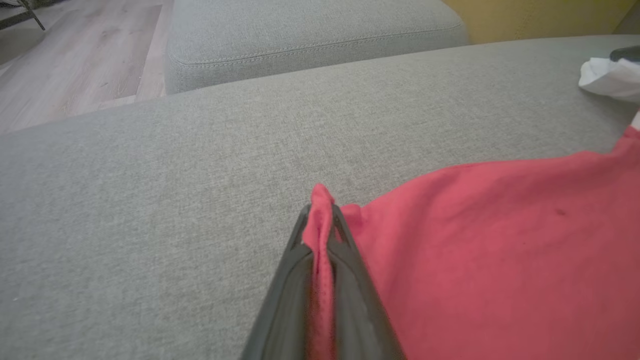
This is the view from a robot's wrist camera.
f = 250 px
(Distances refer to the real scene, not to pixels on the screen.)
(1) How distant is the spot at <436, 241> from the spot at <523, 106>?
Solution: Somewhere around 0.150 meters.
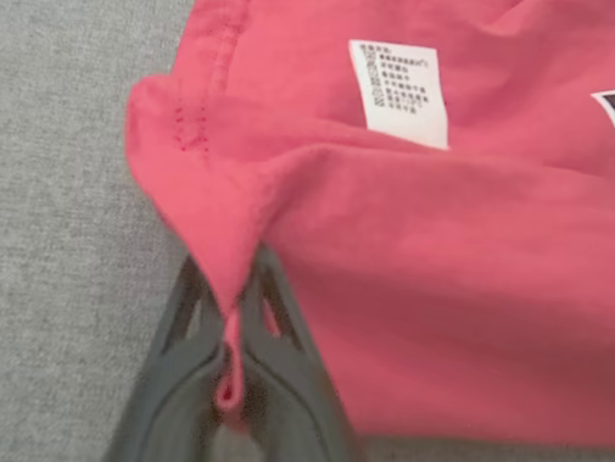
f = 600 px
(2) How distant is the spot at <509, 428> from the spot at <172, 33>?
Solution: Somewhere around 0.154 meters.
